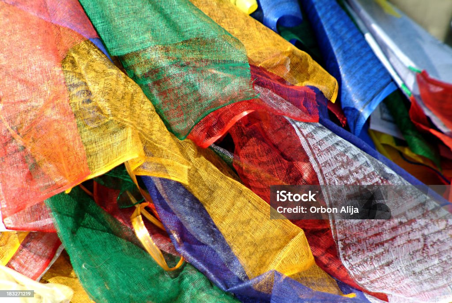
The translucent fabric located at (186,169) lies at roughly 537mm from the camera.
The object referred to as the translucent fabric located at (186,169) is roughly 321mm long.
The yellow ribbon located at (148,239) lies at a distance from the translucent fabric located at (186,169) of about 80mm.
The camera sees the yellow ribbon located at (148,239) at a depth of 560mm.
